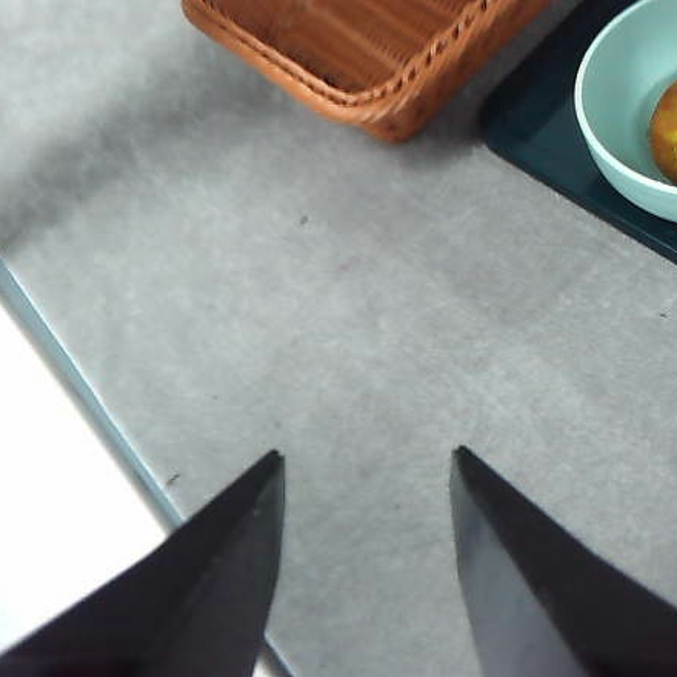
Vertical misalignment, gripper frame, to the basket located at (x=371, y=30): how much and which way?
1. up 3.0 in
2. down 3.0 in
1
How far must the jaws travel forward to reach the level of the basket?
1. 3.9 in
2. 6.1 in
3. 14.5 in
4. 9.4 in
3
